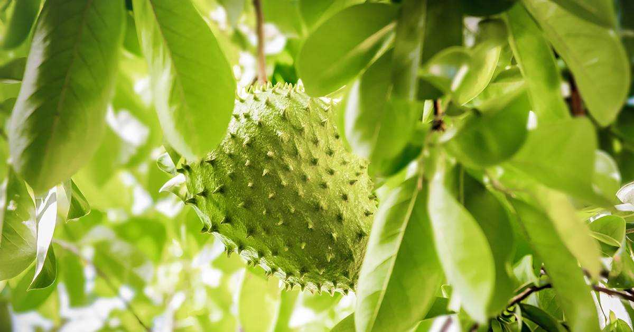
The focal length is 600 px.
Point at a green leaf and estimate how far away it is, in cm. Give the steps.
Position in the image: (454, 250)
Endpoints: (435, 171), (485, 319)
Span in the image = sqrt((485 - 435)^2 + (319 - 171)^2) = 156 px
Physical span ≈ 11.0 cm
Depth = focal length * physical span / span in the image = 600 * 11.0 / 156 = 42.3 cm
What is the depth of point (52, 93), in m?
0.549
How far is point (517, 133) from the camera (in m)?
0.450
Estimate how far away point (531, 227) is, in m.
0.516
